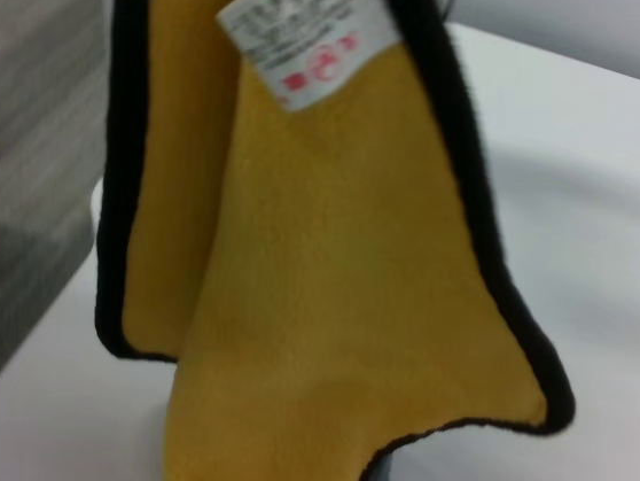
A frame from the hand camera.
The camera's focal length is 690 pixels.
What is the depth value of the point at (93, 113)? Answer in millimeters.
1780 mm.
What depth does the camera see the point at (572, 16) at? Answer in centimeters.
68.7 cm.
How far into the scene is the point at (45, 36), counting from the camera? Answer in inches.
77.1 in.
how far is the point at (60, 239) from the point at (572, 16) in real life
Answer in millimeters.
1140 mm.
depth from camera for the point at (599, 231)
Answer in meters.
0.500 m.
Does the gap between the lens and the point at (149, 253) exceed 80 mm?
Yes.
